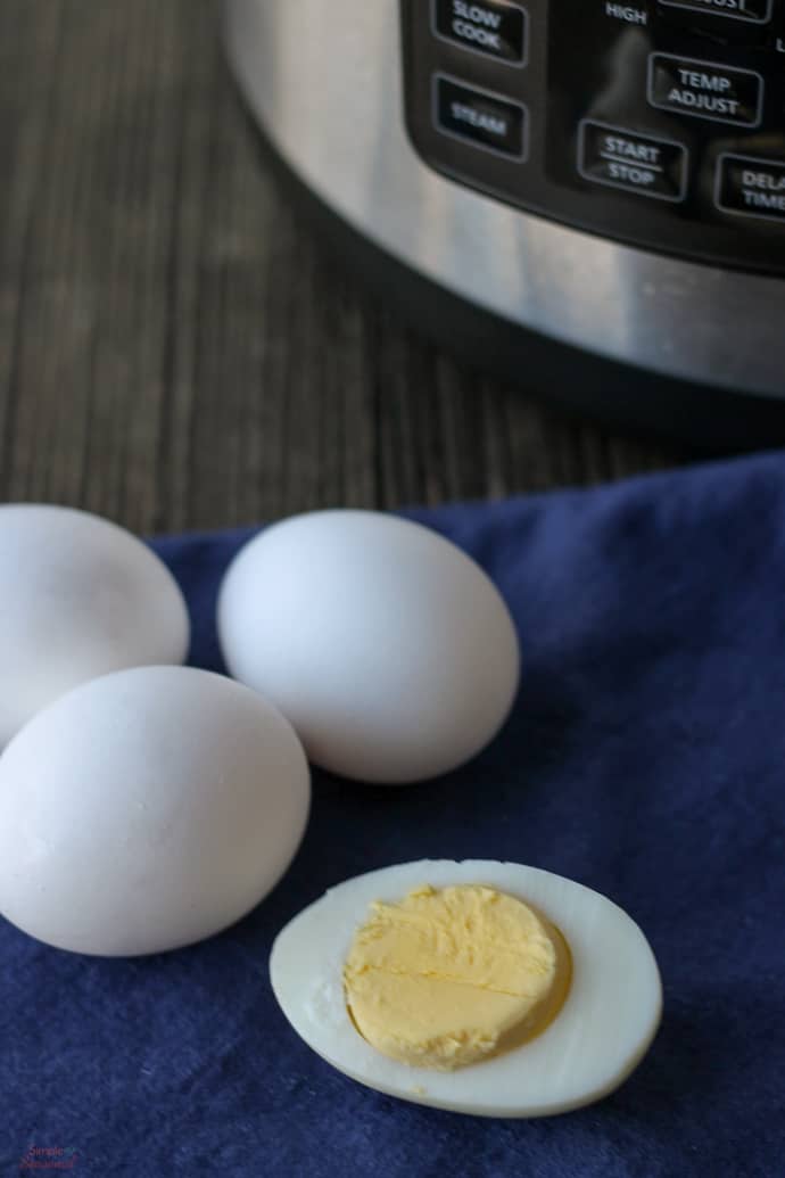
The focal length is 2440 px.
the egg yolk at pixel x=454, y=977 width, estimated (centimetres): 3
the hard boiled egg half at pixel x=471, y=987 grip opening (centimetres): 4
farther from camera (the egg yolk at pixel x=454, y=977 vs the steam button at pixel x=480, y=118): steam button
